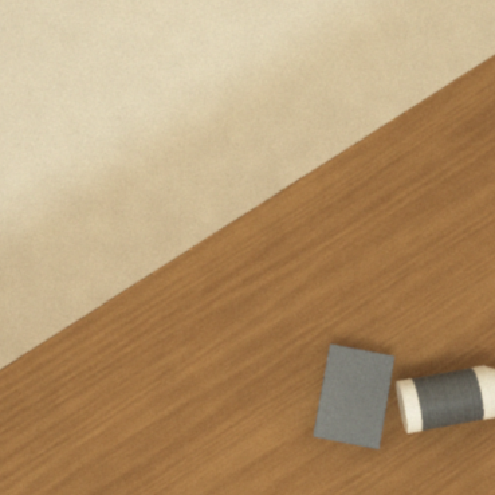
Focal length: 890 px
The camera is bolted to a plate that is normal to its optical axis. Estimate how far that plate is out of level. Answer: 12 deg.
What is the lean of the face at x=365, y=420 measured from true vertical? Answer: 90 deg.
